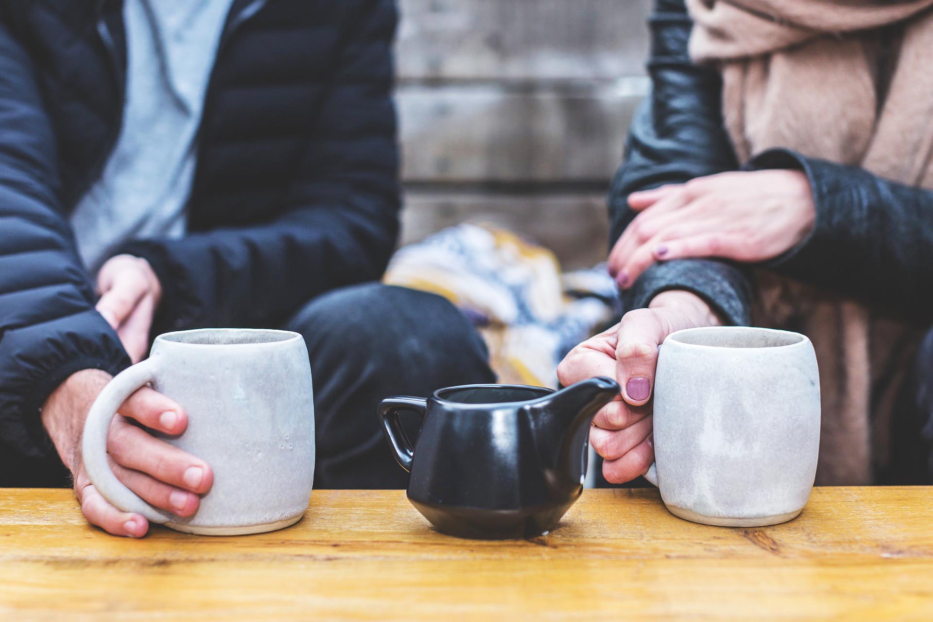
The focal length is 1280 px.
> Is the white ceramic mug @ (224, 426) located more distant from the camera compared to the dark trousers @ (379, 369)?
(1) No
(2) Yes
1
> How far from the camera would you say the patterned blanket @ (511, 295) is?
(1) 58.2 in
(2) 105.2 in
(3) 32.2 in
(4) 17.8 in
1
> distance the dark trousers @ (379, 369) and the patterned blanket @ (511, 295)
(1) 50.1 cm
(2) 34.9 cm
1
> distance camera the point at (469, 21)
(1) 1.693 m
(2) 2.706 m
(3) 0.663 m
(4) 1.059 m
1
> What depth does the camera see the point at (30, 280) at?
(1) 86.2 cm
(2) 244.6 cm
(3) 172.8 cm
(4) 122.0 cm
1
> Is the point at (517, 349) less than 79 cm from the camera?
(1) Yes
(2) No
2
